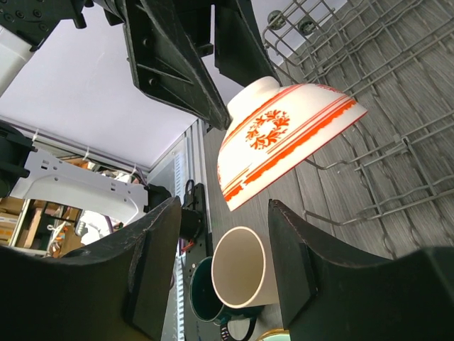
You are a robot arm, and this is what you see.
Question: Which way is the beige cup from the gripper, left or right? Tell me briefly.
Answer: I'd say right.

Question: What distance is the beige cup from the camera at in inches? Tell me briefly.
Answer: I'd say 14.0 in.

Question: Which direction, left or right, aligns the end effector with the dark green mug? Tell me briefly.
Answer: Left, I think.

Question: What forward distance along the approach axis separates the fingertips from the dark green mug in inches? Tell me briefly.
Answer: Roughly 1.0 in ahead of the tips.

